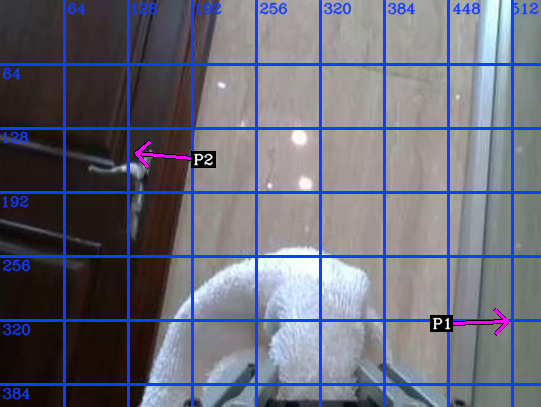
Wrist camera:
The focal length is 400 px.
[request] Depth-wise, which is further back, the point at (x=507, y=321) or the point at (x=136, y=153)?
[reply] the point at (x=136, y=153)
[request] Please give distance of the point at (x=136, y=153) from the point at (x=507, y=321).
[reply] 30.5 inches
